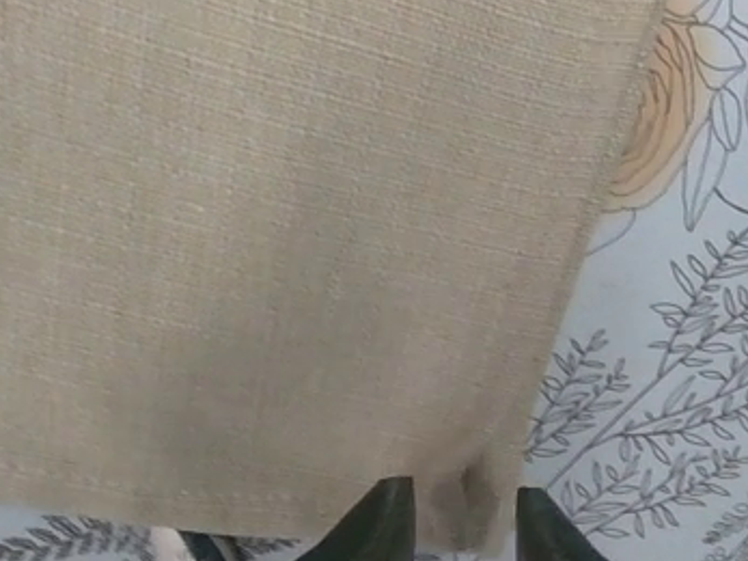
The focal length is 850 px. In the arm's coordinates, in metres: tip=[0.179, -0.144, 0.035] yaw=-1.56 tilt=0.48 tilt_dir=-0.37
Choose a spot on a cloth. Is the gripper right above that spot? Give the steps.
Cloth: at (201, 178)
Where the gripper would land: (446, 455)
Offset right in the picture ≈ -0.039 m
Offset up in the picture ≈ 0.054 m
Picture right, in the arm's axes = (cos(yaw), sin(yaw)) = (cos(-1.56), sin(-1.56)) = (0.011, -1.000)
Picture up, in the arm's axes = (-sin(yaw), cos(yaw)) = (1.000, 0.011)
Move = offset right × picture right + offset up × picture up = -0.039 × (0.011, -1.000) + 0.054 × (1.000, 0.011) = (0.054, 0.040) m
Goal = tip + move = (0.179, -0.144) + (0.054, 0.040) = (0.233, -0.104) m
Distance to move = √(0.054² + 0.040²) = 0.067 m
Lined up (within 0.02 m)? 0.067 ≥ 0.02, so no
